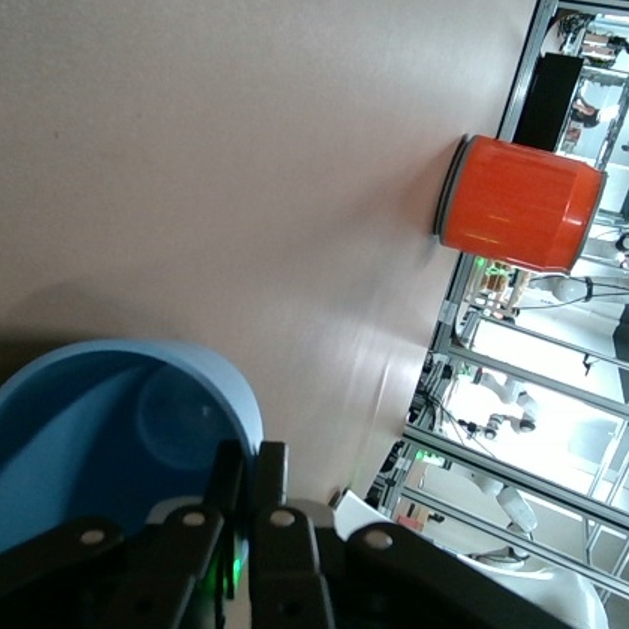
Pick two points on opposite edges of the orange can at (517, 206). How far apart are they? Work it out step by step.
Actual size ≈ 16.2 cm
Opposite edges: (503, 259), (534, 148)
Size in pixels = sqrt((534 - 503)^2 + (259 - 148)^2) = 115 px
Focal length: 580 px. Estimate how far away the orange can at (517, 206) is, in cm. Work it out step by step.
Distance = focal length * actual size / size in pixels = 580 * 16.2 / 115 = 81.7 cm
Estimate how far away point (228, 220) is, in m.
0.279
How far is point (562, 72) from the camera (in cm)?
159.9
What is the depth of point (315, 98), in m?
0.328
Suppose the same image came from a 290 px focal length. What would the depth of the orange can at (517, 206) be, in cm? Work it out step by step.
Distance = focal length * actual size / size in pixels = 290 * 16.2 / 115 = 40.9 cm
